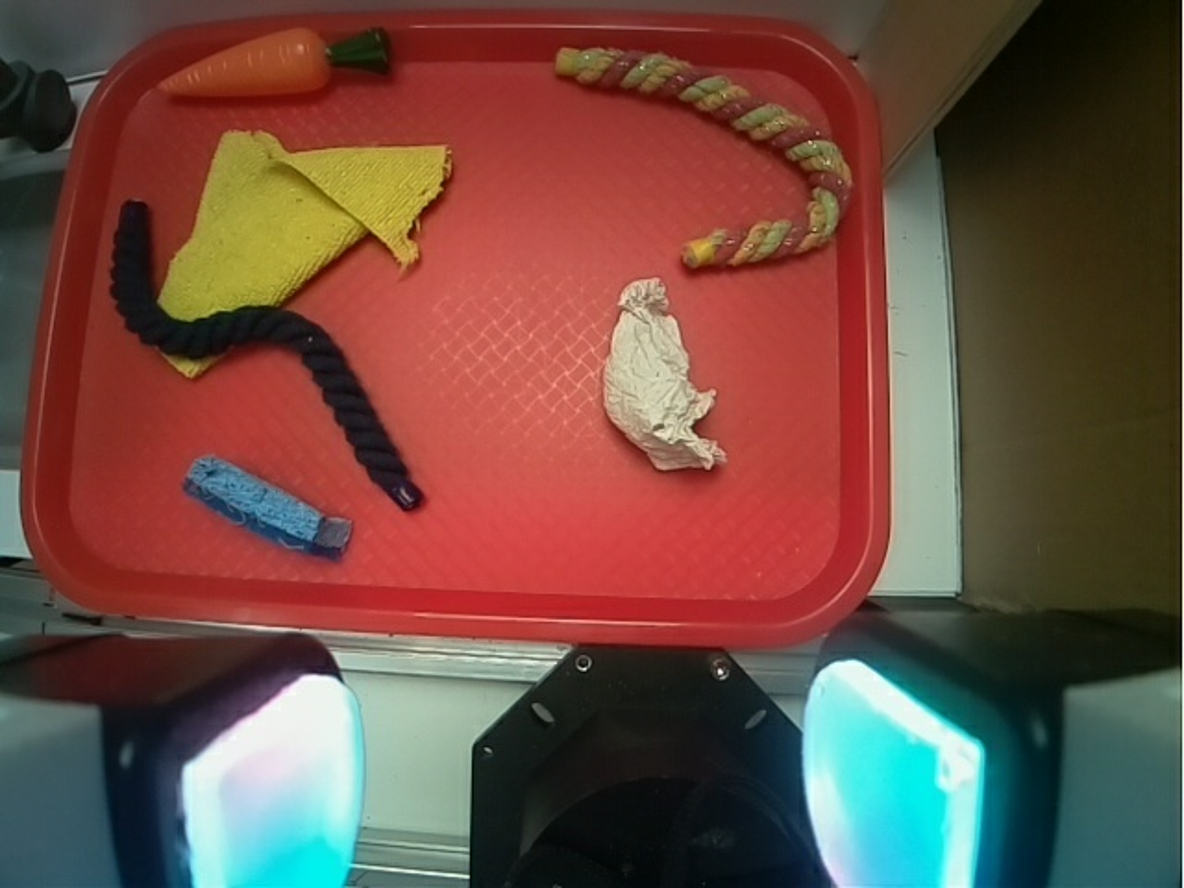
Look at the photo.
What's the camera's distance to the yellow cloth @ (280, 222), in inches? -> 11in
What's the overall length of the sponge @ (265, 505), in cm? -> 7cm
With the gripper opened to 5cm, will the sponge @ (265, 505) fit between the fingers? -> yes
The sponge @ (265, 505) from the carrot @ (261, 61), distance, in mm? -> 218mm
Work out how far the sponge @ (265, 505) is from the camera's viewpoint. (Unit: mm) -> 256mm
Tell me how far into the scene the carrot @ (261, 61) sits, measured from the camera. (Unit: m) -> 0.28m
